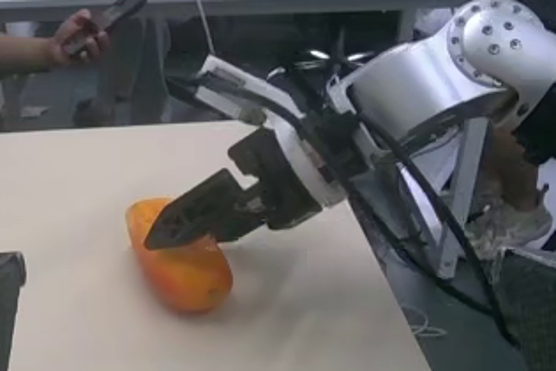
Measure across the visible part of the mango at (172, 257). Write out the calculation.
True size ≈ 5.3 cm
Endpoints: (141, 273), (211, 238)
Size in the image = sqrt((211 - 141)^2 + (273 - 238)^2) = 78 px
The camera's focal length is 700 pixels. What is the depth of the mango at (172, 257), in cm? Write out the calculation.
Distance from the camera = focal length * true size / size in the image = 700 * 5.3 / 78 = 47.6 cm
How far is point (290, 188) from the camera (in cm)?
43.2
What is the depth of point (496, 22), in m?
0.389
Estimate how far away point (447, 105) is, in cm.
38.4
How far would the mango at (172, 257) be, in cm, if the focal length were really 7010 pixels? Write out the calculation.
Distance from the camera = focal length * true size / size in the image = 7010 * 5.3 / 78 = 476.3 cm
